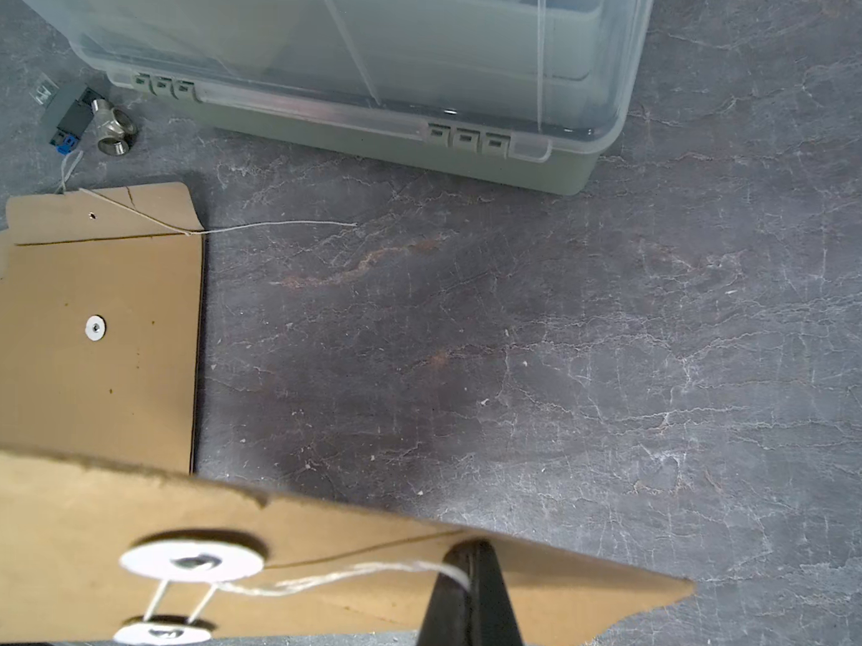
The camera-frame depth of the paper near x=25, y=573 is 9.3 cm.
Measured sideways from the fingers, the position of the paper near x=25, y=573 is 9.9 cm to the left.
